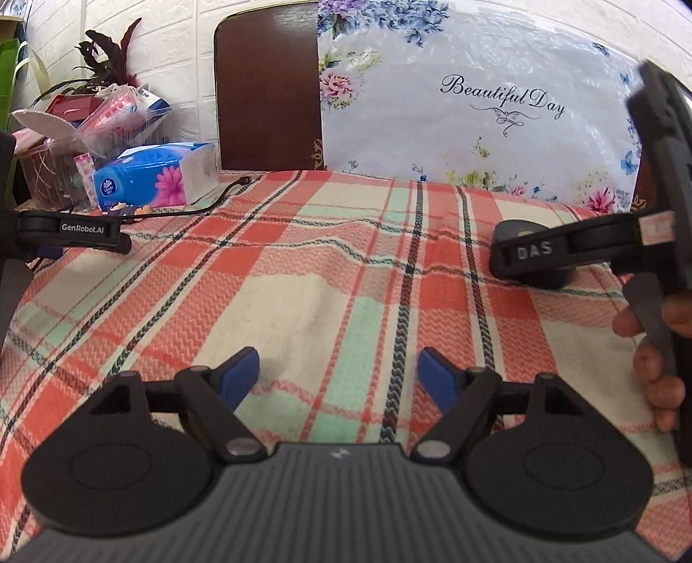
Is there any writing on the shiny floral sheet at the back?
Yes, there is.

Which object has the greater depth, the spot at pixel column 542, row 131 or the plaid blanket at column 302, row 276? Answer in JSON.
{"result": "spot at pixel column 542, row 131"}

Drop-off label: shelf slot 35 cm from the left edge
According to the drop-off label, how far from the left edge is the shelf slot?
35 cm

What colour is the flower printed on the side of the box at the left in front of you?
Pink

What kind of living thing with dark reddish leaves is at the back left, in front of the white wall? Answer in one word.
Plant

